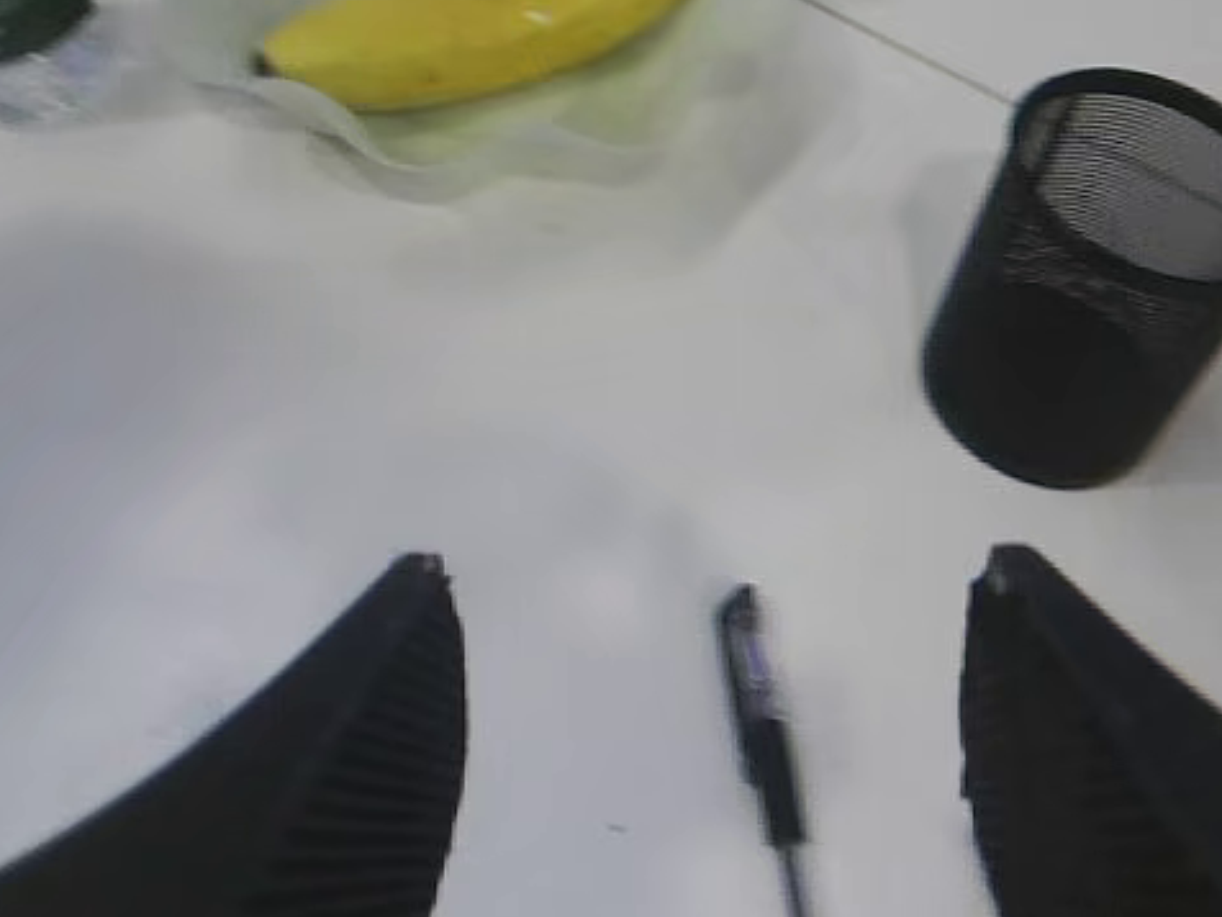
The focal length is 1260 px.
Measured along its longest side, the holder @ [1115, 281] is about 127 millimeters.
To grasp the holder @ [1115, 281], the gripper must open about 80 millimeters.
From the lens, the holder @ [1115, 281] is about 327 millimeters away.
